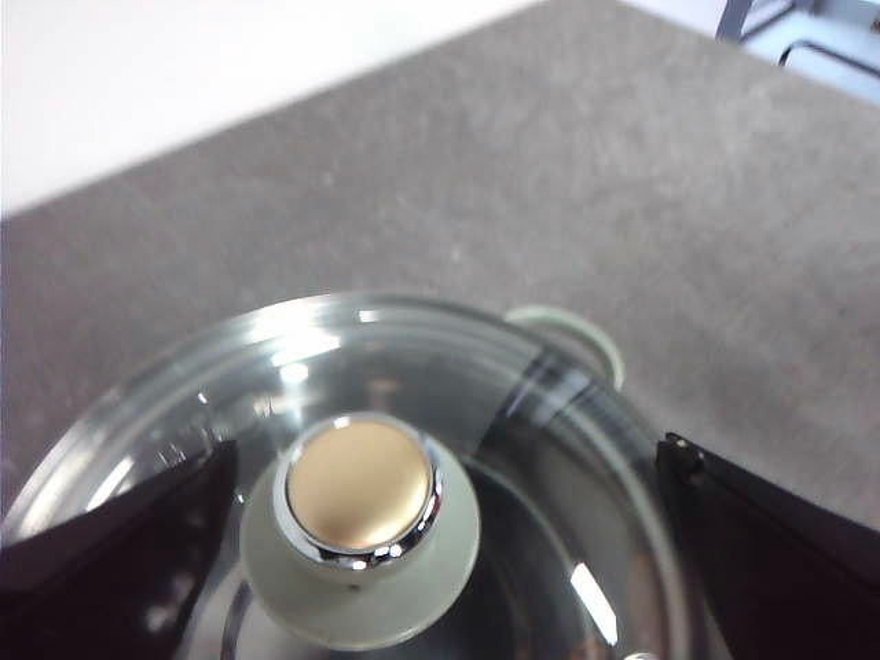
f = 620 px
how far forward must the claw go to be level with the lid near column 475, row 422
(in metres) 0.148 m
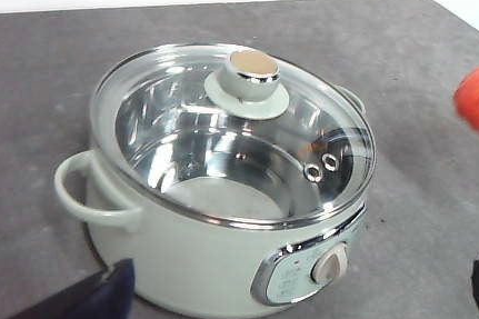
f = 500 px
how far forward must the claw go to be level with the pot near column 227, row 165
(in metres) 0.404 m
